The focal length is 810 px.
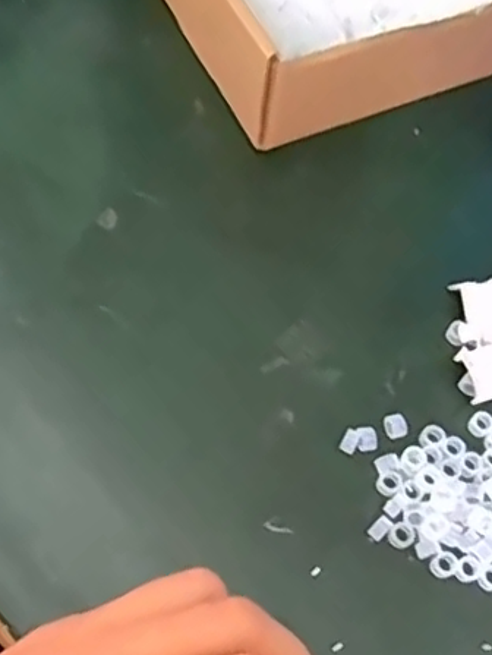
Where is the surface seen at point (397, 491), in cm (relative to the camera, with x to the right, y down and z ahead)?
(5.5, 6.0, 29.3)

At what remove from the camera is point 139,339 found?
322 mm

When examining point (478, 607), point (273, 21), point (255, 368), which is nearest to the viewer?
point (478, 607)

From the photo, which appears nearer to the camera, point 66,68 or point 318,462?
point 318,462

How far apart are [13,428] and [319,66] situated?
188mm

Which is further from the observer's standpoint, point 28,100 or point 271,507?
point 28,100

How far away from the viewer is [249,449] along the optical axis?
30.2 cm

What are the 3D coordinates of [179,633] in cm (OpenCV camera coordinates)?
(-1.7, 7.8, 20.0)

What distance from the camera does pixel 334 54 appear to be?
339mm

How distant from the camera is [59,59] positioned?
1.300 ft

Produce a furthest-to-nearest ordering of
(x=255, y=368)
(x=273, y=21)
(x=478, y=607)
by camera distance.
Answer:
(x=273, y=21), (x=255, y=368), (x=478, y=607)

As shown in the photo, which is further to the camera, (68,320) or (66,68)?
(66,68)

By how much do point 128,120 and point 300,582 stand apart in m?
0.220

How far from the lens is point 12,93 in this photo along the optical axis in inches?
15.18

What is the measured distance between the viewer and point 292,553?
28.4 centimetres

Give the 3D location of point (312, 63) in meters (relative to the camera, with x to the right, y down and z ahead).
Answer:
(0.027, -0.105, 0.337)

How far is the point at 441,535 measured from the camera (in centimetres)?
28.5

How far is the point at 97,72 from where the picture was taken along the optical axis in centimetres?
39.2

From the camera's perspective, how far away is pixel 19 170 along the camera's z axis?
0.363 meters

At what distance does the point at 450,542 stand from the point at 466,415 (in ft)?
0.175

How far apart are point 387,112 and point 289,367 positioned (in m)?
0.141

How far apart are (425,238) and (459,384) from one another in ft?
0.228

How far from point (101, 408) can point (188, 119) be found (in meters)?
0.145
